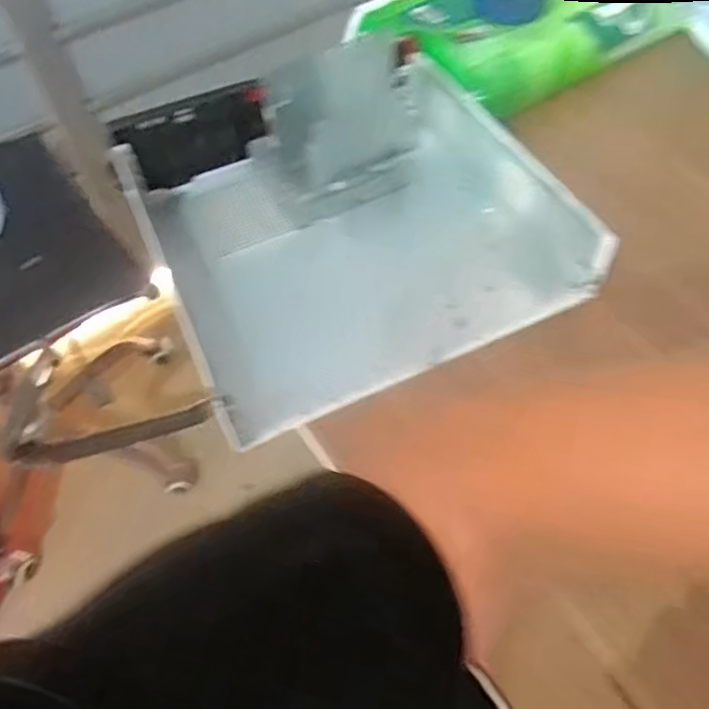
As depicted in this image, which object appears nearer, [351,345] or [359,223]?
[351,345]

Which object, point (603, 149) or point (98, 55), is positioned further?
point (98, 55)

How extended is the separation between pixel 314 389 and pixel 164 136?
0.996 ft

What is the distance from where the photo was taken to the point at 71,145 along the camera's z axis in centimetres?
119.1

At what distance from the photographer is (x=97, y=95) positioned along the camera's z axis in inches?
46.82

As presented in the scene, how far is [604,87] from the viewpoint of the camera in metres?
0.72

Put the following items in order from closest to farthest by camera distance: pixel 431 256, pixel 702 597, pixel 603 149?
pixel 702 597, pixel 431 256, pixel 603 149

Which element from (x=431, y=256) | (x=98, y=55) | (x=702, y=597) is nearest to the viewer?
(x=702, y=597)

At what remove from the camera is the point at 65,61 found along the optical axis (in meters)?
1.12

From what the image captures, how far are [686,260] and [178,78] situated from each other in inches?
43.44

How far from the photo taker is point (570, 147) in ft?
2.18

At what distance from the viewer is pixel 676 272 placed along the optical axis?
53.4 cm

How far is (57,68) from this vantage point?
1118 millimetres

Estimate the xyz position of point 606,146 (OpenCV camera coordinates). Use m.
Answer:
(0.268, -0.221, 0.662)

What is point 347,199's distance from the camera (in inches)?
23.99

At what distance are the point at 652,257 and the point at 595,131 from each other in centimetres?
19.7

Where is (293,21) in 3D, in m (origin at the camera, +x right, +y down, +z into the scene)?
(-0.132, -0.715, 1.339)

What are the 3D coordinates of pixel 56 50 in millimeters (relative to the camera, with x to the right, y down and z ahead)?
(-526, -537, 1099)

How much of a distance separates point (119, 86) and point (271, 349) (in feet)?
3.12

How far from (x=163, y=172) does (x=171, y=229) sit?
2.25 inches

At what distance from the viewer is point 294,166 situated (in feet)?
2.02

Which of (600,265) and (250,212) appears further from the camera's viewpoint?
(250,212)

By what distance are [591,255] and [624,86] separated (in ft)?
1.09
